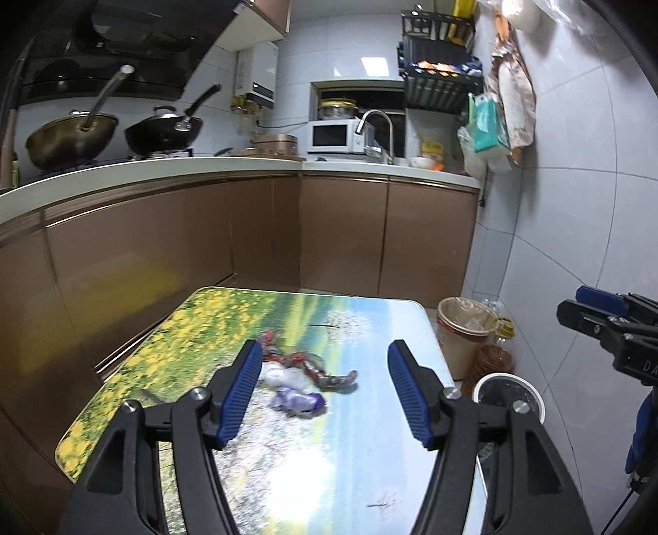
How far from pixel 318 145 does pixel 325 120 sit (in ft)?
0.686

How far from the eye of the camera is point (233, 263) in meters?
0.825

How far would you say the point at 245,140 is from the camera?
1550 mm

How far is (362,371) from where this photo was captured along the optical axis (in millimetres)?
389

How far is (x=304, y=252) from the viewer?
4.581 ft

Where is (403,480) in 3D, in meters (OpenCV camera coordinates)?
(0.089, 0.233, 0.208)

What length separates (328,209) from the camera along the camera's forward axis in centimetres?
126.5

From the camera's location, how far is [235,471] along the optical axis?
21.4 centimetres

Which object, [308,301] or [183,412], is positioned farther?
[308,301]

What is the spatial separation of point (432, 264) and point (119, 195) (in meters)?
1.287

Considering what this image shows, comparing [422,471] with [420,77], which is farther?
[420,77]

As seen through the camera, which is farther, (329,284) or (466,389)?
(329,284)

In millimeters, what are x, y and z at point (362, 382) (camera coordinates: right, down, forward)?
(57, 163, 365)

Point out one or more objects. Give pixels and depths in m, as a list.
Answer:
- purple wrapper (298, 401): 0.299 m
- printed table (362, 465): 0.233 m
- white bin (508, 395): 0.568 m
- pale crumpled scrap (284, 375): 0.340 m
- reddish wrapper (313, 368): 0.359 m

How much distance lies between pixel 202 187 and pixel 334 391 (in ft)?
1.976

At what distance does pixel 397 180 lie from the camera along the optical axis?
1.110m

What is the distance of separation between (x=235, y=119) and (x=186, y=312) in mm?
1452

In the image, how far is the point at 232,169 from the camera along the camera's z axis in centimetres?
69.8
